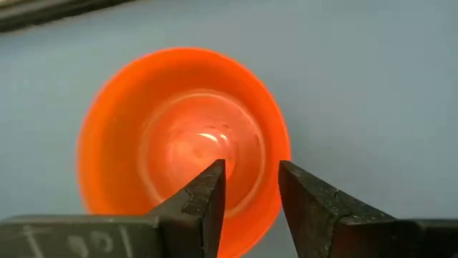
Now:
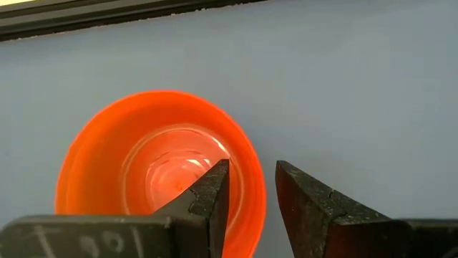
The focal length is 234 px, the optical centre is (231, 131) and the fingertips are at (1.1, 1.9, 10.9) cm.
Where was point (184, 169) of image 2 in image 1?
[205, 140]
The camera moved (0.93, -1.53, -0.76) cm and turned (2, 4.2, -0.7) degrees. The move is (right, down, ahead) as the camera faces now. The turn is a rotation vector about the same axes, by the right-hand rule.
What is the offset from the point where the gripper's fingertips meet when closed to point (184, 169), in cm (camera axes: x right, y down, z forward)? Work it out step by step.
Match in image 1: (205, 140)
Lens distortion: small
With the camera's turn undone = (205, 140) rotated by (-2, -4.2, 0.7) degrees = (187, 148)
Disparity in y = 148 - 169 = -21 px
Pixels from centre = 148 - 131 = 17 px
Depth = (focal length · move down - pixels from centre · move ahead) / disparity = (234 · (-1.53) - 17 · (-0.76)) / (-21) = (-358.02 - (-12.92)) / (-21) = -345.1 / (-21) = 16.4 cm
Right of the camera = (x - centre x) · depth / focal length = (184 - 231) · 16.4 / 234 = -3.3 cm
Down from the camera = (y - centre y) · depth / focal length = (169 - 131) · 16.4 / 234 = 2.7 cm
Offset = (right, down, depth) - fingertips = (-3.3, 2.7, 16.4) - (1.1, 1.9, 10.9) = (-4.4, 0.8, 5.5) cm
Between the fingers? no
